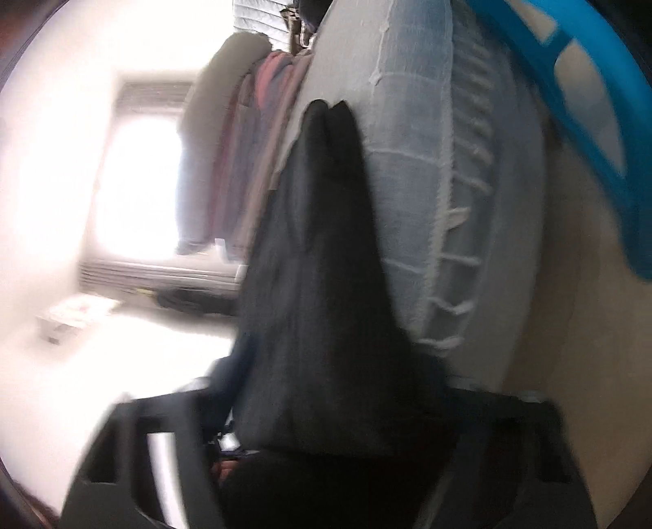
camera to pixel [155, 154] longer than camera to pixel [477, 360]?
yes

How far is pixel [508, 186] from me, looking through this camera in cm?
approximately 14.2 centimetres

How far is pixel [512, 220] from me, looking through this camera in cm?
approximately 14.8 centimetres

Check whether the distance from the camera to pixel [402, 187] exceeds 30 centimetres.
no

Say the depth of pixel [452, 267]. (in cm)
approximately 14.0 centimetres

